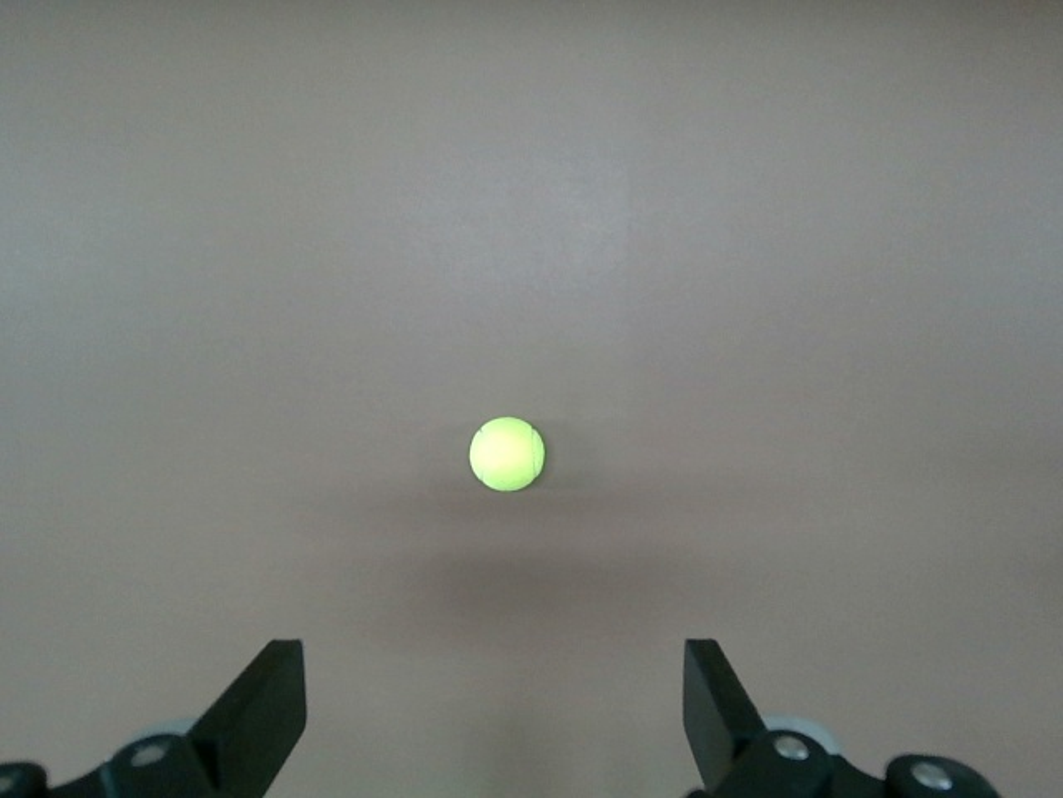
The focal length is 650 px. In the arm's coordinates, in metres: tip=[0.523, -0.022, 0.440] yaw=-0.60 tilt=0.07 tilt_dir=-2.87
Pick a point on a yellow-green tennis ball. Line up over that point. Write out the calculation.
Yellow-green tennis ball: pixel (507, 453)
Going straight down, the gripper lands at: (548, 404)
Gap right in the image ≈ -0.035 m
Gap up in the image ≈ -0.035 m
Image right, in the arm's axes = (cos(yaw), sin(yaw)) = (cos(-0.60), sin(-0.60)) = (0.825, -0.565)
Image up, in the arm's axes = (-sin(yaw), cos(yaw)) = (0.565, 0.825)
Move = gap right · image right + gap up · image up = -0.035 · (0.825, -0.565) + (-0.035) · (0.565, 0.825) = (-0.049, -0.009) m
Goal = tip + move = (0.523, -0.022) + (-0.049, -0.009) = (0.474, -0.031) m
Distance to move = √((-0.049)² + (-0.009)²) = 0.050 m
Already lined up (within 0.02 m)? 0.050 ≥ 0.02, so no
